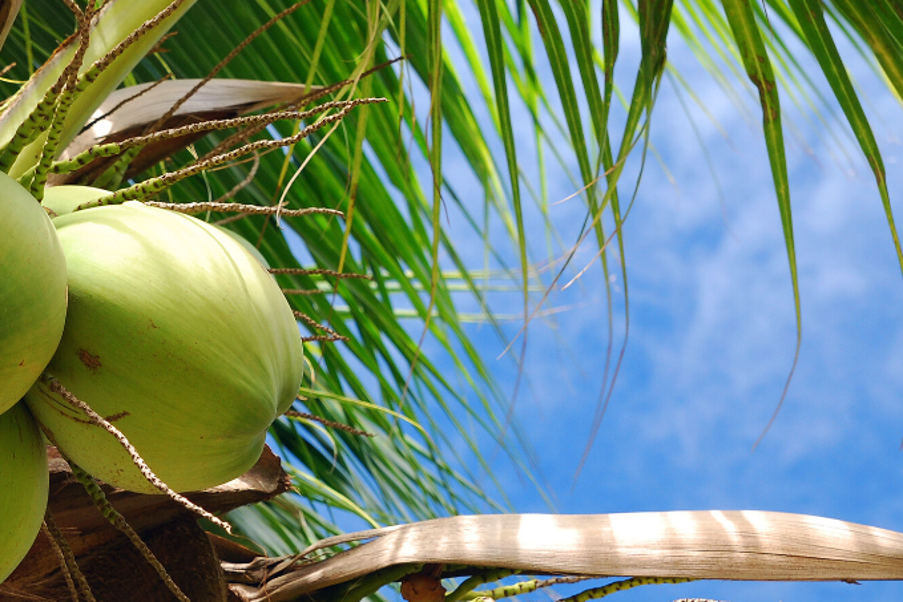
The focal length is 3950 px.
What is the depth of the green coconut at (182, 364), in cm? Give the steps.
Edges: (135, 201), (137, 493)
Real size ≈ 20.7 cm
Apparent size = √((137 - 135)² + (493 - 201)²) = 292 px
Depth = focal length · real size / apparent size = 3950 · 20.7 / 292 = 280.0 cm
